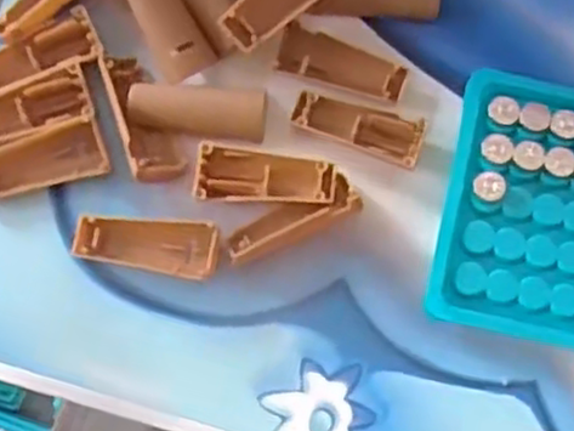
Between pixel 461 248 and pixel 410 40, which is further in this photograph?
pixel 410 40

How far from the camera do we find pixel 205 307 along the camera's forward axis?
0.30 m

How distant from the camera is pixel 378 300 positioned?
0.983 feet

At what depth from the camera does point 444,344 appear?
0.29m

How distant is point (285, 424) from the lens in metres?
0.29

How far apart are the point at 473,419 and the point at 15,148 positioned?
0.19 metres

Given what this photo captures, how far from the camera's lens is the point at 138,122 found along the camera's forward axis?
12.37 inches

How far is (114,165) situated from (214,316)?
6.6 cm

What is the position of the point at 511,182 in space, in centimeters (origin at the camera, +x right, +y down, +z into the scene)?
(8.2, -1.2, 30.2)

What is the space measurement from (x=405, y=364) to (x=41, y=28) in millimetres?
184

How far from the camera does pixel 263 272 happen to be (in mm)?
306

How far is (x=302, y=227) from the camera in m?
0.30

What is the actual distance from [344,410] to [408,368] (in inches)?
1.07

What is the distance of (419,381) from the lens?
0.29 m

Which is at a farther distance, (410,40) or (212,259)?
(410,40)

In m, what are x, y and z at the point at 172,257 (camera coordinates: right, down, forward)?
(-0.041, 0.015, 0.305)

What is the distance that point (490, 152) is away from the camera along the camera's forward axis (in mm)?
299

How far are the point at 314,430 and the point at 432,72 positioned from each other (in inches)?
5.72

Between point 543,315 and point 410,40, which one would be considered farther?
point 410,40

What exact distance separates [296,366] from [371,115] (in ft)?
0.32

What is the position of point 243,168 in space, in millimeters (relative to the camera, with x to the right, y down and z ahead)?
(-16, -17, 308)
